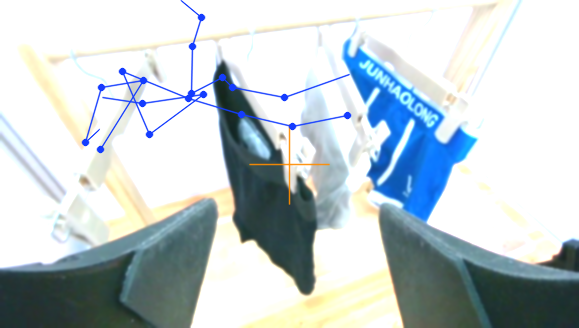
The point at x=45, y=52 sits 22.8 cm from the camera.
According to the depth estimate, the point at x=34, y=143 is 58.2 cm from the camera.
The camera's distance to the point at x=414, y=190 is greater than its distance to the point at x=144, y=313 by 29.1 cm.
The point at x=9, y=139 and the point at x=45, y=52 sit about 45.1 cm from each other.
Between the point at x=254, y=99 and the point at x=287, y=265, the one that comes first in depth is the point at x=254, y=99.
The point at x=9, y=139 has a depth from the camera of 53.5 cm.
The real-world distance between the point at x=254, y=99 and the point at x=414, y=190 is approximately 22.9 cm.
